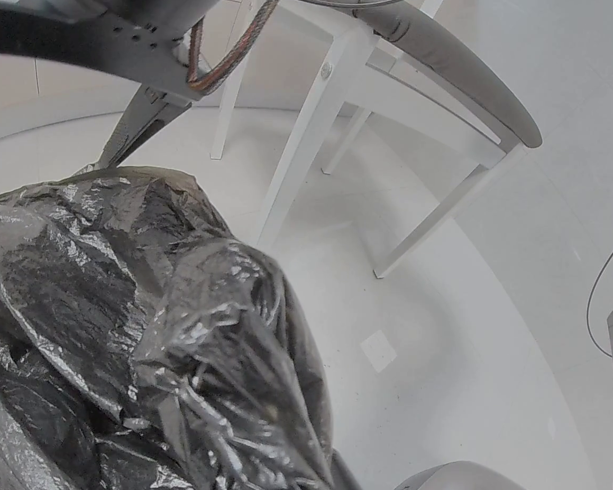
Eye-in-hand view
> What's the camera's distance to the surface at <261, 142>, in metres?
0.808 metres
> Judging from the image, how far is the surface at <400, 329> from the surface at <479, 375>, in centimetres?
30.8 centimetres
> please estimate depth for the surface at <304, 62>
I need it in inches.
32.4 inches
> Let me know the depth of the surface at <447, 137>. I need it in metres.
0.325 metres
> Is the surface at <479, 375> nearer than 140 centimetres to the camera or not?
Yes
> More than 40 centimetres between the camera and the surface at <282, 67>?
Yes
